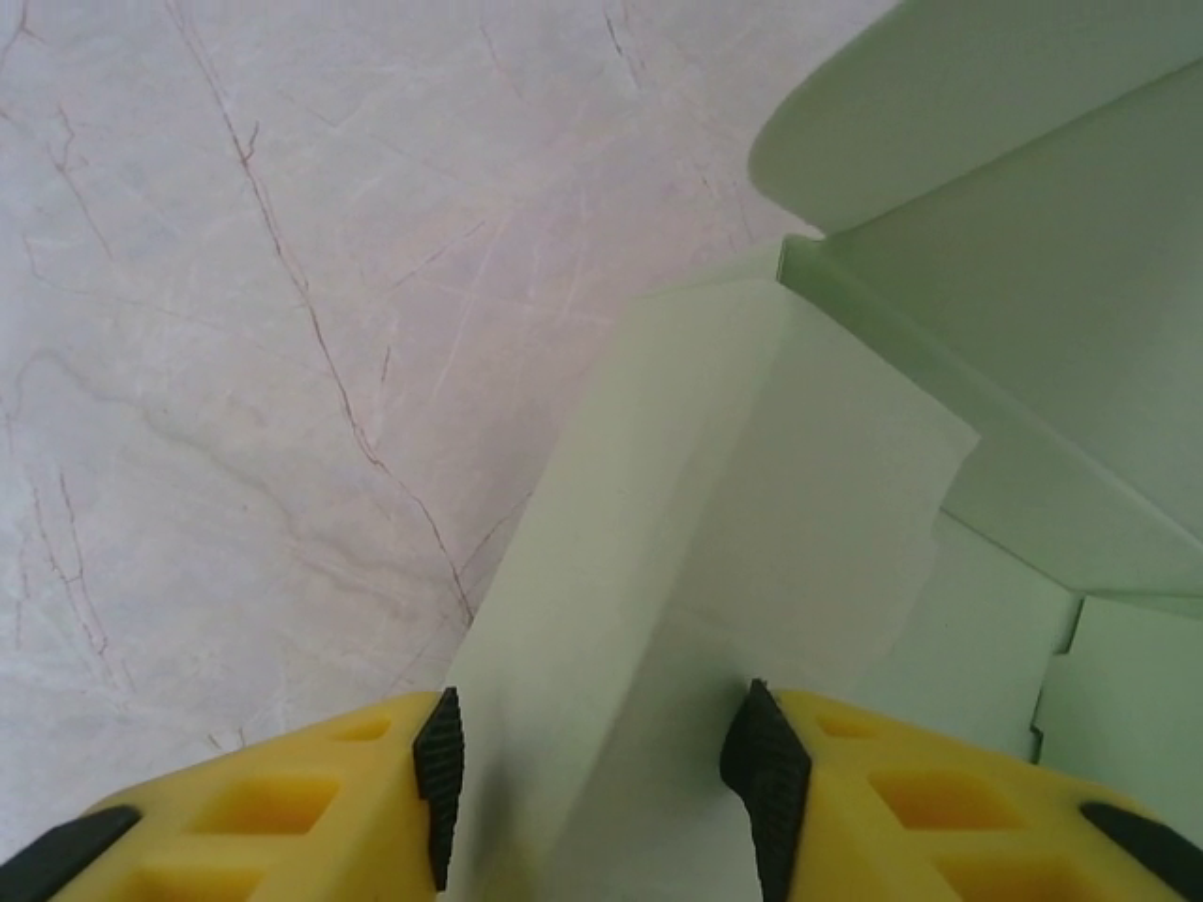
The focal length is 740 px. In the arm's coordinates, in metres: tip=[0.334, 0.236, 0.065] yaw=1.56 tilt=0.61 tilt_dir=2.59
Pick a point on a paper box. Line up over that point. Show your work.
Paper box: pixel (715, 508)
Going straight down, the gripper lands at: (604, 732)
Offset right in the picture ≈ 0.012 m
Offset up in the picture ≈ 0.028 m
Picture right, in the arm's axes = (cos(yaw), sin(yaw)) = (cos(1.56), sin(1.56)) = (0.011, 1.000)
Picture up, in the arm's axes = (-sin(yaw), cos(yaw)) = (-1.000, 0.011)
Move = offset right · picture right + offset up · picture up = 0.012 · (0.011, 1.000) + 0.028 · (-1.000, 0.011) = (-0.028, 0.012) m
New position = tip + move = (0.334, 0.236) + (-0.028, 0.012) = (0.306, 0.248) m
Length of the move = √((-0.028)² + 0.012²) = 0.030 m
Already lined up (within 0.02 m)? 0.030 ≥ 0.02, so no
